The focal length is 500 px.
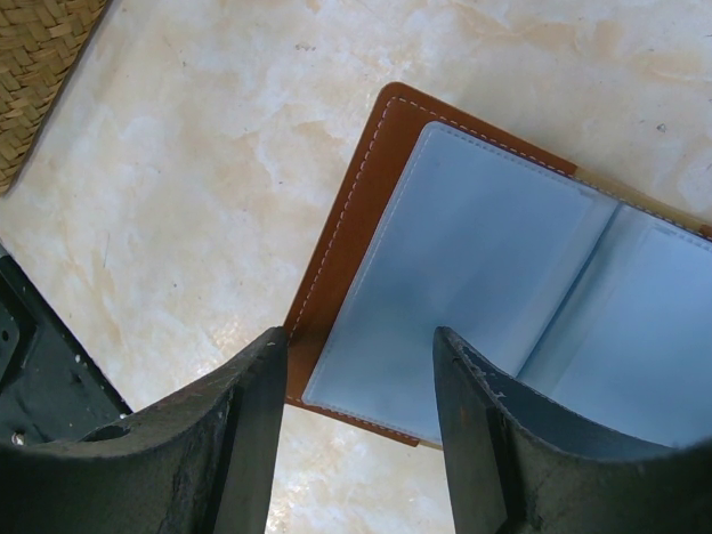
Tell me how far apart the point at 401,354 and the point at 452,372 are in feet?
0.118

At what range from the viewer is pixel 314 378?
0.153 m

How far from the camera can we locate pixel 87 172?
25.6cm

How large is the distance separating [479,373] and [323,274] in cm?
5.7

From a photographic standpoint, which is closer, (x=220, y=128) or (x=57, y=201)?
(x=220, y=128)

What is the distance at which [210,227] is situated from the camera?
222 millimetres

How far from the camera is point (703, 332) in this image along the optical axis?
0.411 feet

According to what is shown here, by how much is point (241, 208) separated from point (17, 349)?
0.597 ft

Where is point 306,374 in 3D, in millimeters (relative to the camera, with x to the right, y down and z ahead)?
(-15, 33, 153)

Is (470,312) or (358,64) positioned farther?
(358,64)

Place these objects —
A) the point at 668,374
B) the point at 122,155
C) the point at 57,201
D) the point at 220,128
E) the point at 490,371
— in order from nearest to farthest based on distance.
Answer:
the point at 490,371, the point at 668,374, the point at 220,128, the point at 122,155, the point at 57,201

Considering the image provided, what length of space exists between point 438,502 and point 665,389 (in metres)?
0.097

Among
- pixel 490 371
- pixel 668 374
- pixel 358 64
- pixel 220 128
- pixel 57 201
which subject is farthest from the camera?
pixel 57 201

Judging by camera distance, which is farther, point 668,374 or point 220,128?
point 220,128

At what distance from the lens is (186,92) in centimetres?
21.8

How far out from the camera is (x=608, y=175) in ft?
0.478

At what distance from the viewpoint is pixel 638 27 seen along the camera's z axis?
0.451 feet

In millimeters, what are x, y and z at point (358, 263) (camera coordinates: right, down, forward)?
(1, -1, 140)

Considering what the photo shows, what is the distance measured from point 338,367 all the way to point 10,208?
9.76 inches

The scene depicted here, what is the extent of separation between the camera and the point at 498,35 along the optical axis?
0.511 ft

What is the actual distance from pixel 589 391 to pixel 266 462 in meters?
0.092

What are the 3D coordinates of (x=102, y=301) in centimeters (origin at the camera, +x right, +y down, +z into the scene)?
(-13.4, 1.8, 26.4)

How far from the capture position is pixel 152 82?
0.744ft
